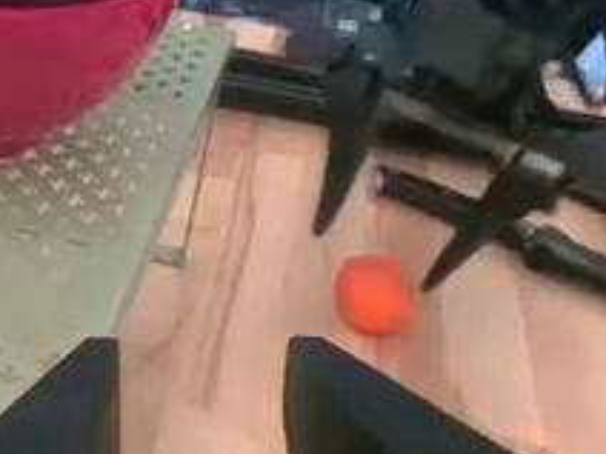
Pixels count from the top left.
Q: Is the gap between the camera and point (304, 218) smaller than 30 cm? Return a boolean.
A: False
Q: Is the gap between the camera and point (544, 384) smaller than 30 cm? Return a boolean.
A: False
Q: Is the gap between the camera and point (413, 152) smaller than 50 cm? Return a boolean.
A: False
